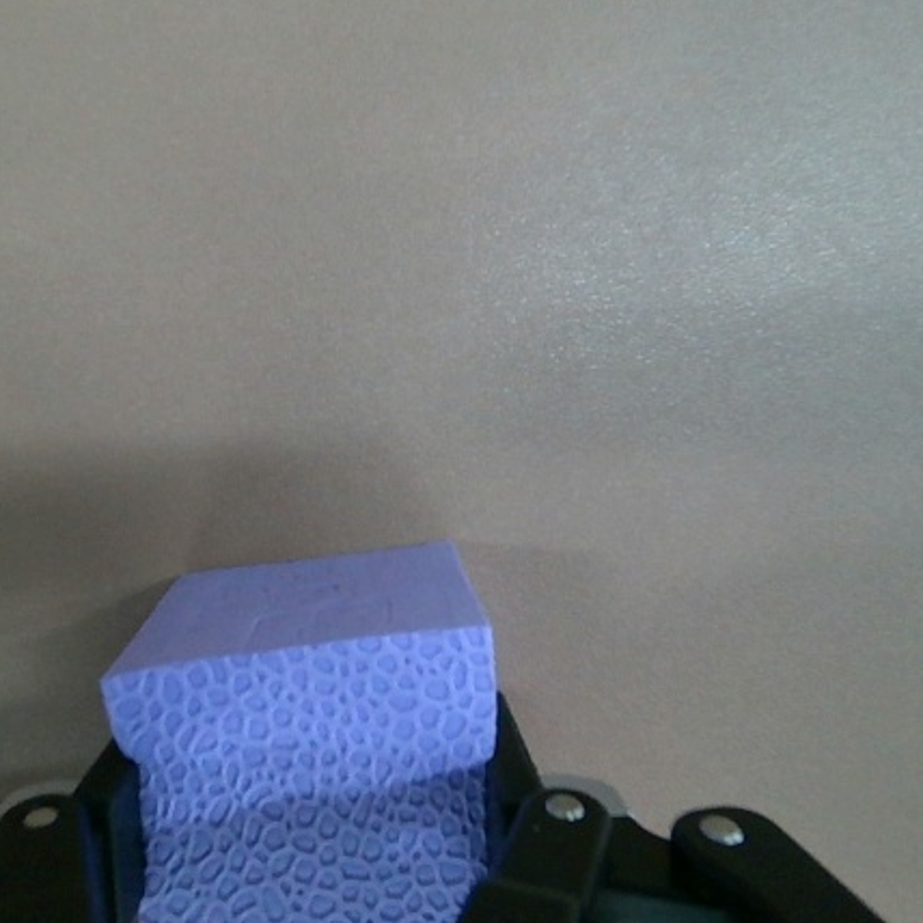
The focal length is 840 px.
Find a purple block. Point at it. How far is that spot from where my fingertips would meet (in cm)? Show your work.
Where the fingertips would meet: pixel (323, 727), depth ≈ 16.4 cm
Purple block: pixel (318, 691), depth ≈ 12.3 cm
Ahead = object depth - fingertip depth = 12.3 - 16.4 = -4.1 cm
Right of the fingertips ≈ 0.2 cm
Down from the fingertips ≈ -2.0 cm
Distance = √(ahead² + right² + down²) = √((-4.1)² + 0.2² + (-2.0)²) = 4.6 cm
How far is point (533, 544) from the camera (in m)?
0.183
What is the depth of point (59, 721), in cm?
18.4
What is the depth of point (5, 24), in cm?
17.7
